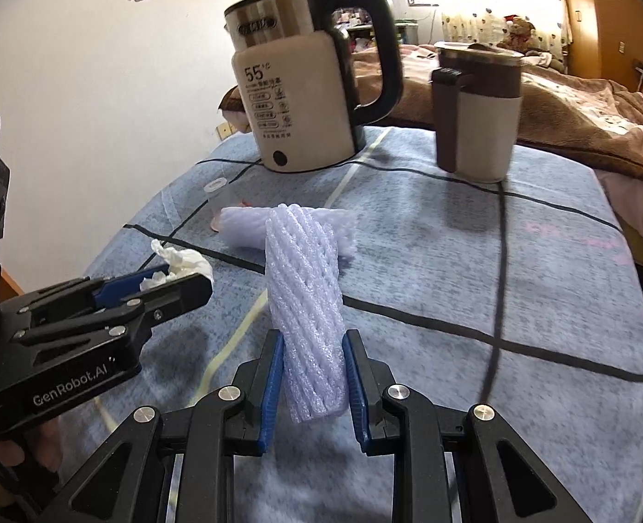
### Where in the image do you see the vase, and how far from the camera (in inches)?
The camera can't see the vase from here.

### Is there a blue checked cloth in this image?
yes

